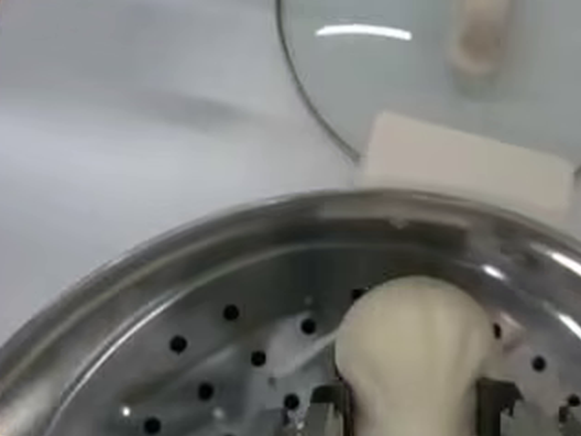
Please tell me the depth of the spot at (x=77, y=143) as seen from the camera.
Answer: 17.3 inches
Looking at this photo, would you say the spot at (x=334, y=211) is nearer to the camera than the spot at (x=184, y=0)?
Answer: Yes
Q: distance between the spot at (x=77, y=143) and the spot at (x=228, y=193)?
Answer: 4.3 inches
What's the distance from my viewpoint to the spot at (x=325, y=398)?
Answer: 8.3 inches
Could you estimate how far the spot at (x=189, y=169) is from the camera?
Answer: 16.8 inches
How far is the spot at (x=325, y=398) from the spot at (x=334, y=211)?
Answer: 3.1 inches
